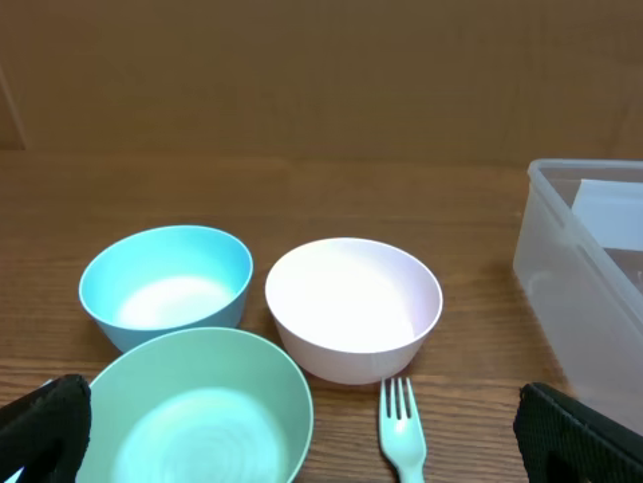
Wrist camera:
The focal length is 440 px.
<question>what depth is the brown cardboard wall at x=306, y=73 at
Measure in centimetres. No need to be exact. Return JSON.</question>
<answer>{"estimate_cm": 54}</answer>
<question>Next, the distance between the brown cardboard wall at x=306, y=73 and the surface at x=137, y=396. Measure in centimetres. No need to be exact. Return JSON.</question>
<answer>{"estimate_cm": 42}</answer>
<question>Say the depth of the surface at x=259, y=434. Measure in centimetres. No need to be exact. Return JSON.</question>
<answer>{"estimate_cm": 25}</answer>
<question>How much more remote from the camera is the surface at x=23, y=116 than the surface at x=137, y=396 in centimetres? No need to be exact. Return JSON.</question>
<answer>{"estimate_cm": 33}</answer>
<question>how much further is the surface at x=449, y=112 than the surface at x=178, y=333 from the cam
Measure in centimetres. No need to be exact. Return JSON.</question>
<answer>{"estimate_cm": 31}</answer>
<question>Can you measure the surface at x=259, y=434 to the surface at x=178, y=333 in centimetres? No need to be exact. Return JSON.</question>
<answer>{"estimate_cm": 7}</answer>
